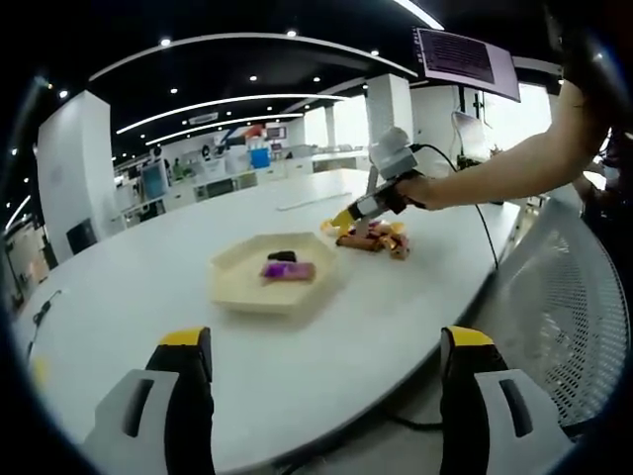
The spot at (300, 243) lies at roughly 38.9cm from the camera.
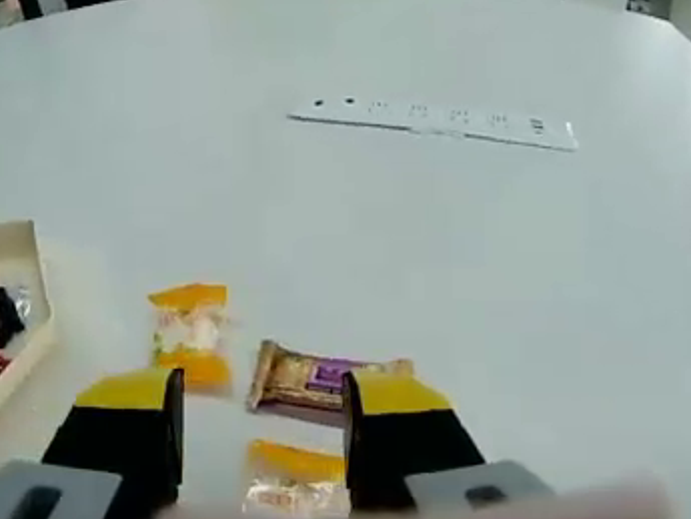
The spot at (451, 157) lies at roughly 35.3cm from the camera.
